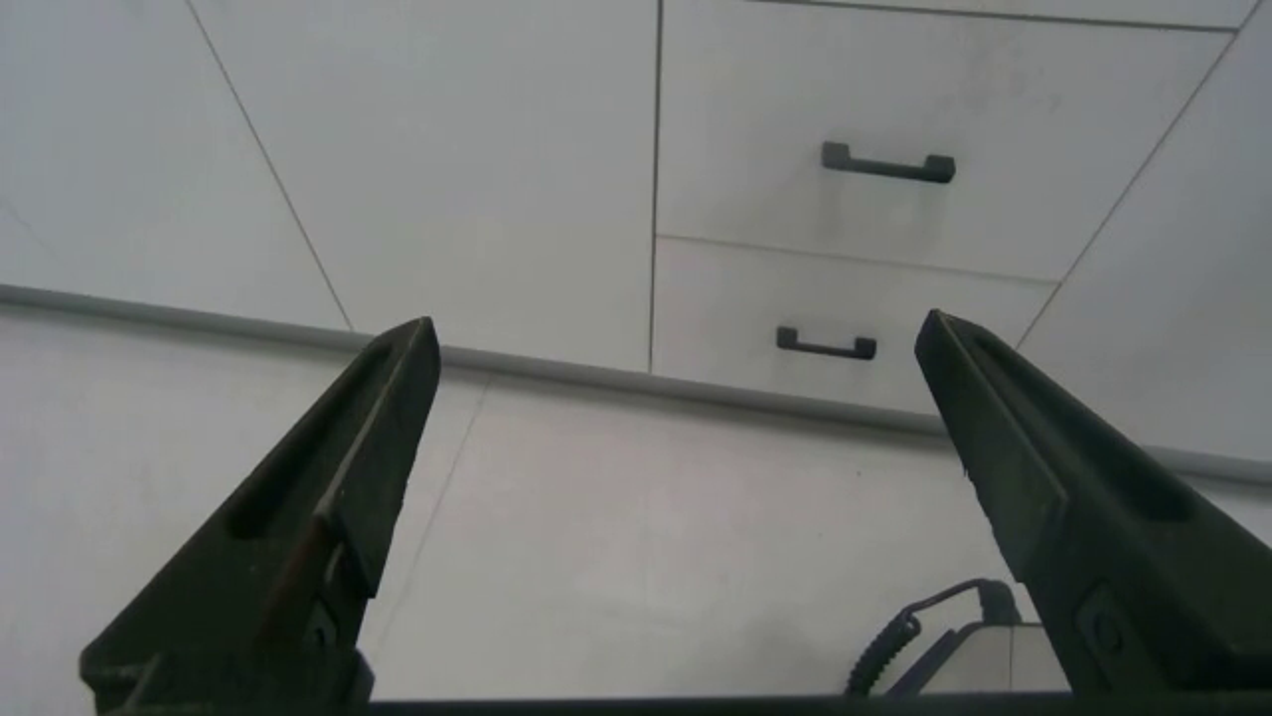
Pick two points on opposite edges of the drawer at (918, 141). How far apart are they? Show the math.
Physical span ≈ 37.0 cm
Edges: (661, 124), (1145, 157)
Span in the image = √((1145 − 661)² + (157 − 124)²) = 485 px
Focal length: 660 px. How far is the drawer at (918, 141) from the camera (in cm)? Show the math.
Distance from the camera = focal length × physical span / span in the image = 660 × 37.0 / 485 = 50.4 cm
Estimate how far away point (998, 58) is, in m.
0.455
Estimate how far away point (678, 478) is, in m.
0.826
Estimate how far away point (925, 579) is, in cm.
75.4
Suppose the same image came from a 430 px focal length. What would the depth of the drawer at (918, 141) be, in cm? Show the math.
Distance from the camera = focal length × physical span / span in the image = 430 × 37.0 / 485 = 32.8 cm
